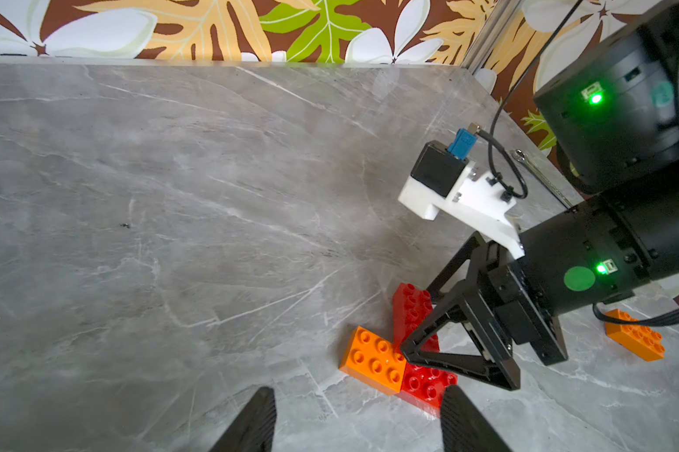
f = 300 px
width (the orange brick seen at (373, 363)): 48 mm.
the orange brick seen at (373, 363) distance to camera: 231 mm.
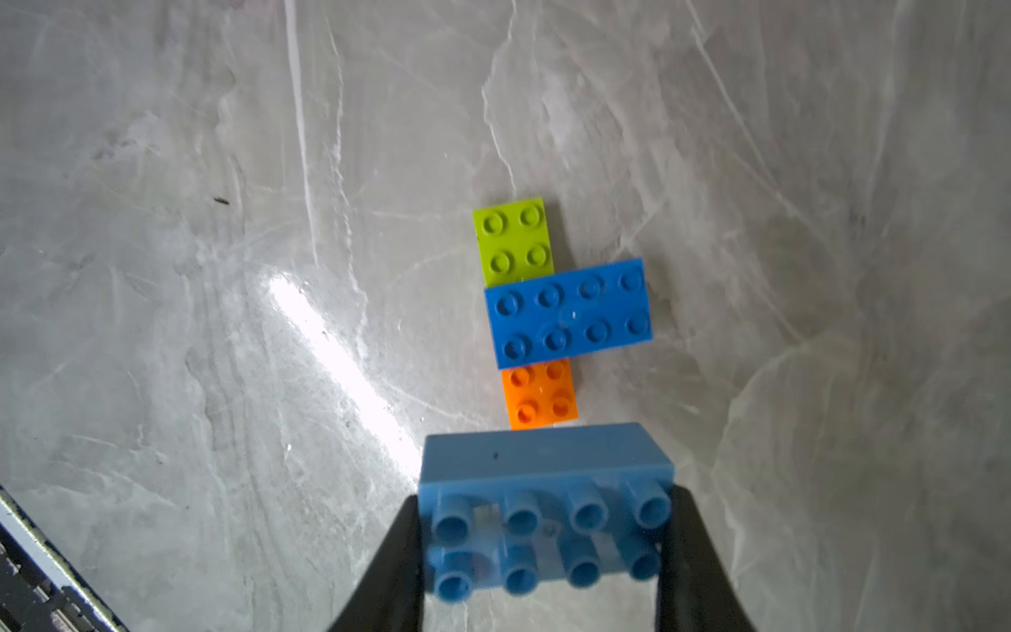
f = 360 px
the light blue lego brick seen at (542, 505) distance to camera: 86 mm.
